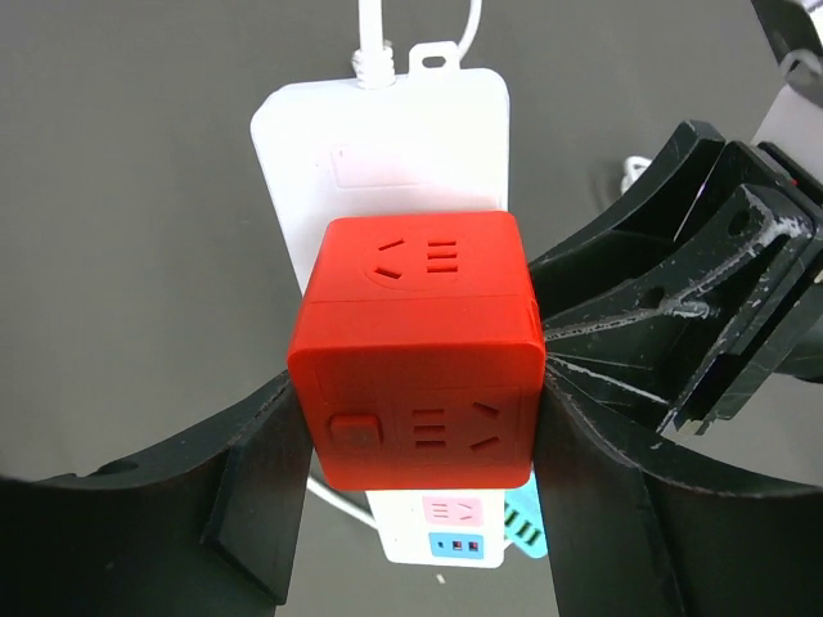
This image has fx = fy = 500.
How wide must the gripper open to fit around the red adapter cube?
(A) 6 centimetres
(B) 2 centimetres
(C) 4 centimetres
A
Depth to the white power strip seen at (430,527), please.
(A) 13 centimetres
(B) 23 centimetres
B
